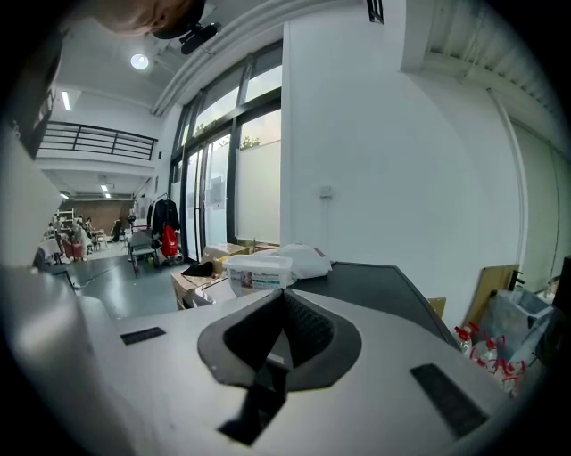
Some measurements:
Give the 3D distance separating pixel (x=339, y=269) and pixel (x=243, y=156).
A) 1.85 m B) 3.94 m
A) 1.85 m

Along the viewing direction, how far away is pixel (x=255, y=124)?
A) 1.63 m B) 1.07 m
A) 1.63 m

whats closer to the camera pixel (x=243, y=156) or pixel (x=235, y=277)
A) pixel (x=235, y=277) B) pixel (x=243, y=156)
A) pixel (x=235, y=277)

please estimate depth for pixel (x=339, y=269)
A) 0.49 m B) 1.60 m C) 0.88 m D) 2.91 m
A) 0.49 m

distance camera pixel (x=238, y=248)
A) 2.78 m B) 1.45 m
B) 1.45 m

